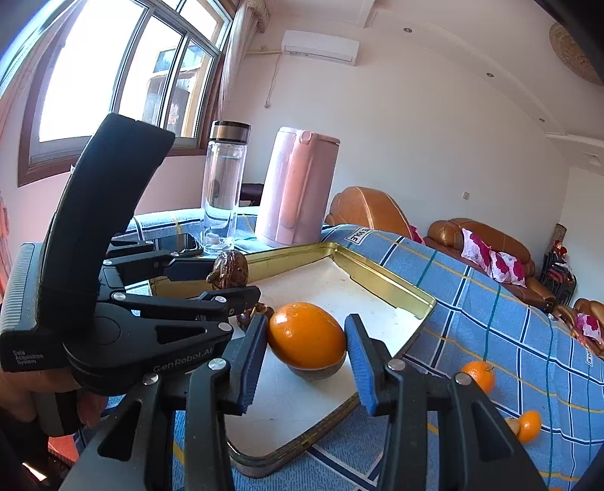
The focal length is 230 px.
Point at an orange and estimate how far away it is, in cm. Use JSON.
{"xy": [306, 335], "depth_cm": 10.3}
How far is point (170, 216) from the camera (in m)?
0.40
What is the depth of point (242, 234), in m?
0.46
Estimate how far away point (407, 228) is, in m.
1.23
